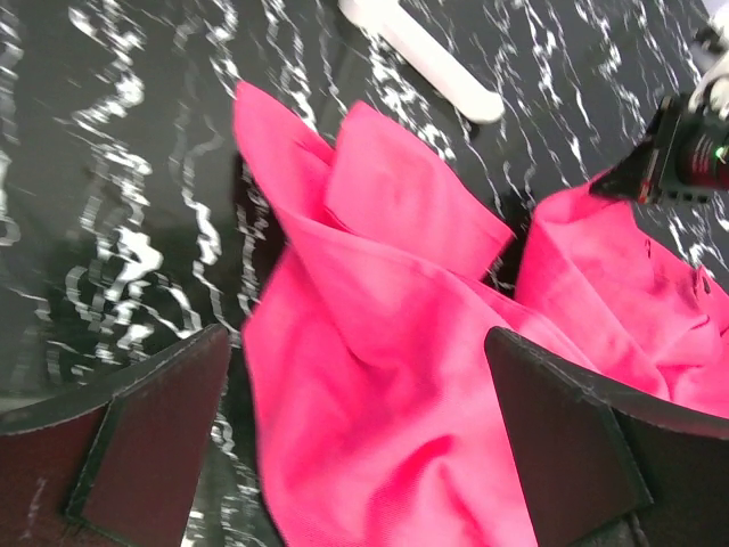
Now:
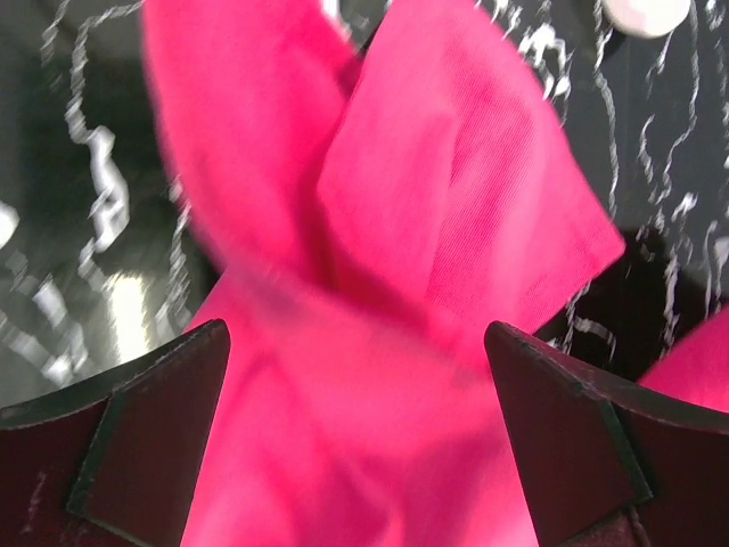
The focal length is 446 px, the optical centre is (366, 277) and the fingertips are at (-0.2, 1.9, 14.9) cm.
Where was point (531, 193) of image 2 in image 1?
[444, 205]
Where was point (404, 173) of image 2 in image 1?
[369, 201]
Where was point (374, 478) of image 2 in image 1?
[385, 356]
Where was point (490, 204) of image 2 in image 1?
[421, 214]
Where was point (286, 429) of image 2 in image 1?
[327, 351]
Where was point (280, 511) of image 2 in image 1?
[332, 399]
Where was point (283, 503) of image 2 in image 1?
[332, 394]
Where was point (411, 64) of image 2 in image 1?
[361, 149]
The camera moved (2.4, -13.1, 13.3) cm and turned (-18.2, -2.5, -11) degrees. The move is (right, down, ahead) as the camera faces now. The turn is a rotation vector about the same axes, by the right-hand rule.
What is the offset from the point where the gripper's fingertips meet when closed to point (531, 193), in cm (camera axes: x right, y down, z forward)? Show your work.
In image 1: (444, 205)
Lens distortion: small
Corrected for the turn = (444, 205) rotated by (18.2, 2.5, 11) degrees = (502, 67)
Shift in y = 67 - 193 = -126 px
Pixels from centre = 67 - 277 = -210 px
Depth = (focal length * move down - pixels from centre * move ahead) / shift = (446 * (-13.1) - (-210) * 13.3) / (-126) = (-5842.6 - (-2793)) / (-126) = -3049.6 / (-126) = 24.2 cm
Right of the camera = (x - centre x) * depth / focal length = (531 - 366) * 24.2 / 446 = 9.0 cm
Down from the camera = (y - centre y) * depth / focal length = (193 - 277) * 24.2 / 446 = -4.6 cm
From the fingertips = (right, down, depth) - fingertips = (9.0, -4.6, 24.2) - (-0.2, 1.9, 14.9) = (9.2, -6.5, 9.3) cm
Between the fingers? no
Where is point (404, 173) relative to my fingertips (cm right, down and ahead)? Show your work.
In image 1: (369, 201)
Lens distortion: small
Corrected for the turn = (369, 201) rotated by (18.2, 2.5, 11) degrees = (421, 46)
Shift in y = 46 - 173 = -127 px
Pixels from centre = 46 - 277 = -231 px
Depth = (focal length * move down - pixels from centre * move ahead) / shift = (446 * (-13.1) - (-231) * 13.3) / (-127) = (-5842.6 - (-3072.3)) / (-127) = -2770.3 / (-127) = 21.8 cm
Right of the camera = (x - centre x) * depth / focal length = (404 - 366) * 21.8 / 446 = 1.9 cm
Down from the camera = (y - centre y) * depth / focal length = (173 - 277) * 21.8 / 446 = -5.1 cm
From the fingertips = (right, down, depth) - fingertips = (1.9, -5.1, 21.8) - (-0.2, 1.9, 14.9) = (2.1, -7.0, 6.9) cm
Between the fingers? no
